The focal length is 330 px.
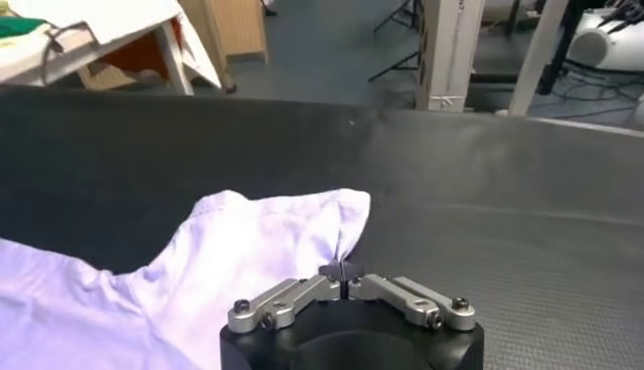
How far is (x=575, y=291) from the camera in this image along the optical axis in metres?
0.20

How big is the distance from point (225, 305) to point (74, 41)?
2.454 ft

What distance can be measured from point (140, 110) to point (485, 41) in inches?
114.04

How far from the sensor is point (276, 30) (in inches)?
121.68

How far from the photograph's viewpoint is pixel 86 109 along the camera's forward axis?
0.43 meters

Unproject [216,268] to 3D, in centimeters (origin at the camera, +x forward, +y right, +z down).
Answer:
(23.0, -7.5, 5.5)

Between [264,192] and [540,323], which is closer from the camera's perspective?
[540,323]

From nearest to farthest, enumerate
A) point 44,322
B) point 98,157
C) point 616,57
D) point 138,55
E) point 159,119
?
point 44,322
point 98,157
point 159,119
point 138,55
point 616,57

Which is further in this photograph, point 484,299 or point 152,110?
point 152,110

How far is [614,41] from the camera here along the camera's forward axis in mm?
1894

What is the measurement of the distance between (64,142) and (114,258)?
0.21m

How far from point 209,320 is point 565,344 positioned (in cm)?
21.4

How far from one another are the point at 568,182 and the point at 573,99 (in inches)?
80.96

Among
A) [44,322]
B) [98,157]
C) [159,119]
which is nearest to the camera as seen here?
[44,322]

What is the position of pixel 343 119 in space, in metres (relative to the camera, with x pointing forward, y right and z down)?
(0.363, 0.022, -0.078)

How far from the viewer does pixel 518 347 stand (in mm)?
182

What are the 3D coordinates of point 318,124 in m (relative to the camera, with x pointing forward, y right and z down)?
(0.361, -0.006, -0.072)

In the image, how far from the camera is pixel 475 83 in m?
2.13

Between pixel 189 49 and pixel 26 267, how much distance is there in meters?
0.96

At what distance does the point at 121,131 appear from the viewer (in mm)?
380

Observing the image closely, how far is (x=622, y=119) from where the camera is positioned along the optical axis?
169.0 centimetres

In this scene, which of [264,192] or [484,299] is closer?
[484,299]

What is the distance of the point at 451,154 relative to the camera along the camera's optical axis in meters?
0.31
